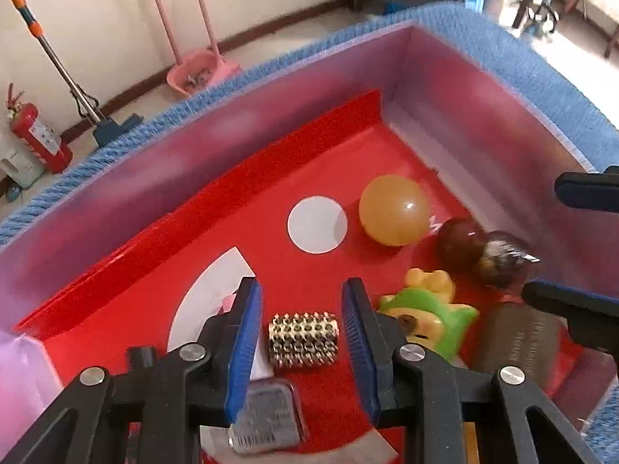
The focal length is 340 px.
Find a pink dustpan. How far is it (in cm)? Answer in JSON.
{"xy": [198, 70], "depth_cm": 119.5}
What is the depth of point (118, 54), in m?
1.01
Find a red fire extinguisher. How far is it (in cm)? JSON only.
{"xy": [37, 136], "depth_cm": 89.5}
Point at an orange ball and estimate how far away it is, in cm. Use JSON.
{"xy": [394, 210], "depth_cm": 16.2}
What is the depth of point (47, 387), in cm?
13.2
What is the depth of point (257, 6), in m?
1.22
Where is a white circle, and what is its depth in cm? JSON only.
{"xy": [318, 226], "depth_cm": 17.8}
